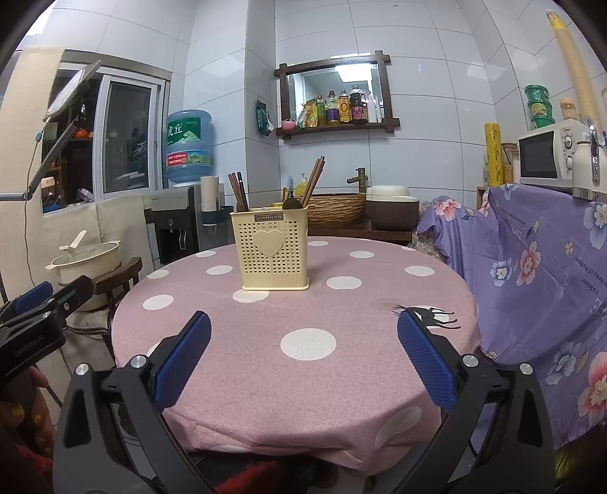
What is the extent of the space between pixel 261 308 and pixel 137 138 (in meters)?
1.31

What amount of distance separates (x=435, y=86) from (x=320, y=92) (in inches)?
29.99

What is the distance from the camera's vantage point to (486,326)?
62.3cm

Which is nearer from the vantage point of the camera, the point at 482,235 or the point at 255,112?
the point at 482,235

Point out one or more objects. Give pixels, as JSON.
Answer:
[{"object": "microwave", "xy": [550, 156]}, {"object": "sink counter", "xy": [354, 233]}, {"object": "purple flowered cloth", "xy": [539, 266]}]

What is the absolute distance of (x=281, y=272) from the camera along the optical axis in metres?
0.44

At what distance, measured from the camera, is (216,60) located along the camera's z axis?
1.03 meters

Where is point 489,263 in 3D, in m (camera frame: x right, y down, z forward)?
(0.789, 0.077, 0.762)

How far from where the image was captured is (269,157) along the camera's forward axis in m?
1.37

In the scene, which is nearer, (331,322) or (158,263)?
(331,322)

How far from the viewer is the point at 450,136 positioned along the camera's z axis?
109.7cm

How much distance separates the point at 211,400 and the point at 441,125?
1574 mm

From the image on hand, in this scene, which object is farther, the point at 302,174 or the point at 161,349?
the point at 302,174

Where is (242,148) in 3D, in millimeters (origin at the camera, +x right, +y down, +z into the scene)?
(-324, -510, 1125)

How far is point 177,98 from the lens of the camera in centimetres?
113.3

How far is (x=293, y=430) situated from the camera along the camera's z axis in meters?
0.15

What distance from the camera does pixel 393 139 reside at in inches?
48.42

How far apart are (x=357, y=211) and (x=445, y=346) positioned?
3.414 ft
